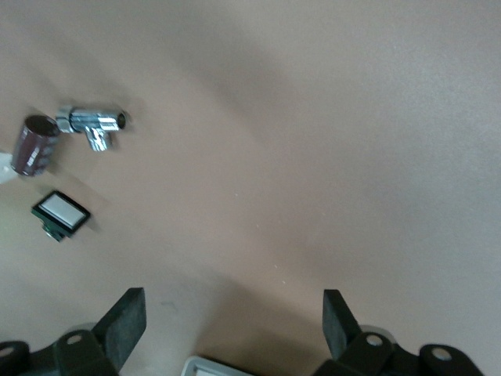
After going 20 cm forward, am I still short of the chrome fitting @ (91, 125)? No.
What side-to-side motion aligns the claw with the dark cylinder @ (35, 144)? Left 19.7 cm.
What's the approach-axis offset to the dark cylinder @ (35, 144) from the fingertips? Around 13.0 cm.
Exercise: find the lateral displacement from the fingertips to the chrome fitting @ (91, 125). Left 13.6 cm.
